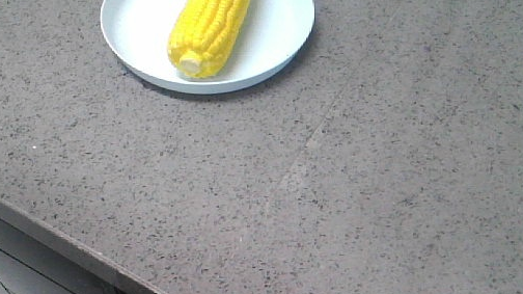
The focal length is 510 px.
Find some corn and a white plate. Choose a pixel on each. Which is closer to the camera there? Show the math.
Corn: pixel (203, 35), depth: about 38.6 cm
White plate: pixel (138, 11), depth: about 46.8 cm
Comparison: 38.6 < 46.8
Closer to the camera: corn
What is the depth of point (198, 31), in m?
0.386
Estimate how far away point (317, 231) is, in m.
0.347
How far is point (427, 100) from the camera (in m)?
0.407
